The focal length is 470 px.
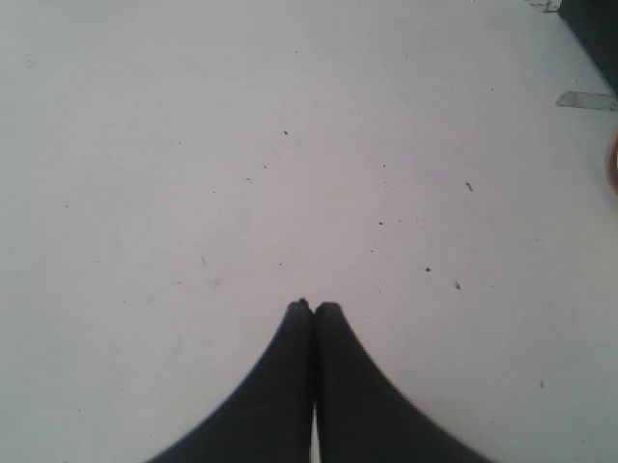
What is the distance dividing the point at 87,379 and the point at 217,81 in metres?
0.269

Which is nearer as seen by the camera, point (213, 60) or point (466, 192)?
point (466, 192)

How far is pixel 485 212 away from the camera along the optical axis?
30.8 centimetres

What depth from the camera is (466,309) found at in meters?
0.258

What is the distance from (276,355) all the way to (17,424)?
0.212 m

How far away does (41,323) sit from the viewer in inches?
10.41

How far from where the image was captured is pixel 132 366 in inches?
9.67

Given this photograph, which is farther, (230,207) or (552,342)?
(230,207)

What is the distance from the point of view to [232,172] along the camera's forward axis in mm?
344

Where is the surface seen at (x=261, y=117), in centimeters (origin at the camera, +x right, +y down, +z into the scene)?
(-3.7, -7.5, 38.4)

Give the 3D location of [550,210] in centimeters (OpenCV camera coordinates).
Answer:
(15.6, 0.0, 30.7)

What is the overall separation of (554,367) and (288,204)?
0.584 feet

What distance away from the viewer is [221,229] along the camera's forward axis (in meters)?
0.307

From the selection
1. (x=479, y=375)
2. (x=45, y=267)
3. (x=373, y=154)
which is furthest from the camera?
(x=373, y=154)

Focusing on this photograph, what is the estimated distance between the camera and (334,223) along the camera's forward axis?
0.306 metres

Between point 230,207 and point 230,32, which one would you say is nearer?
point 230,207

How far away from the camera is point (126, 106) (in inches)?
15.82

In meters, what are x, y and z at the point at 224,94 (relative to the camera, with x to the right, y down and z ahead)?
(-0.071, -0.099, 0.407)

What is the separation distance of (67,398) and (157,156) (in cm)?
18.0

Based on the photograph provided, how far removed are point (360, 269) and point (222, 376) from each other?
97 millimetres

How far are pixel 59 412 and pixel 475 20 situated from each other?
46.2 cm

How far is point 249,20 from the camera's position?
481 mm

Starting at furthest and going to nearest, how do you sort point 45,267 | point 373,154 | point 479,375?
point 373,154 > point 45,267 > point 479,375
